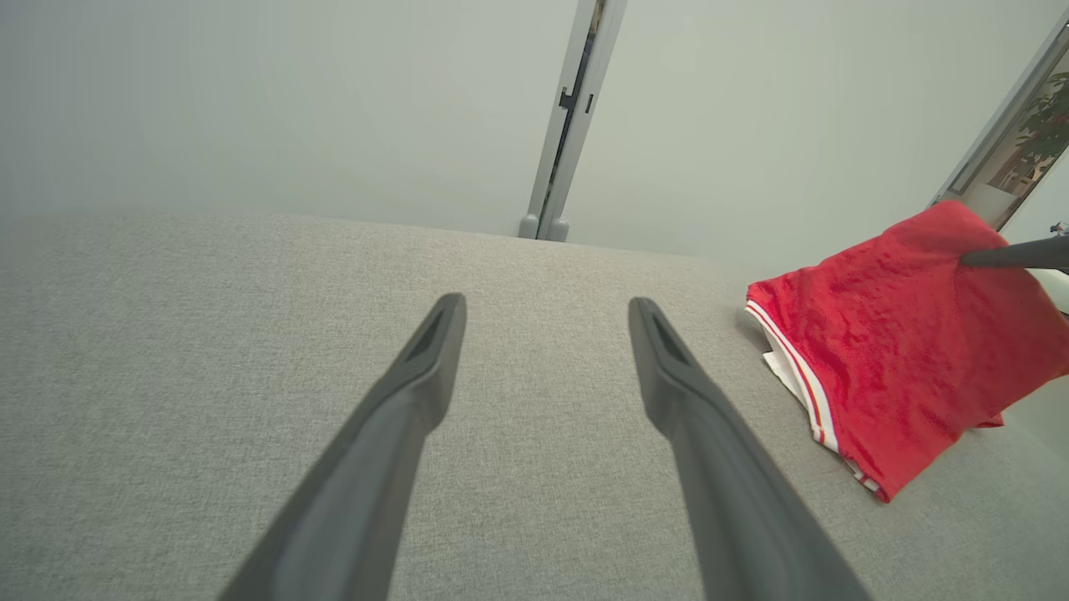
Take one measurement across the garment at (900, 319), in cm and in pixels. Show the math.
Actual size ~ 17.8 cm
Endpoints: (851, 247), (974, 427)
Size in the image = sqrt((974 - 851)**2 + (427 - 247)**2) = 218 px
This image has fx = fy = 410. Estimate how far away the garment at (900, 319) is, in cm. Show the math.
Distance = focal length * actual size / size in the image = 410 * 17.8 / 218 = 33.5 cm
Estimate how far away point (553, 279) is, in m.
0.429
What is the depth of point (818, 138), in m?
0.896
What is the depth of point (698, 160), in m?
0.878
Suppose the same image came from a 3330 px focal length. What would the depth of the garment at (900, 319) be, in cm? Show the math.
Distance = focal length * actual size / size in the image = 3330 * 17.8 / 218 = 271.9 cm
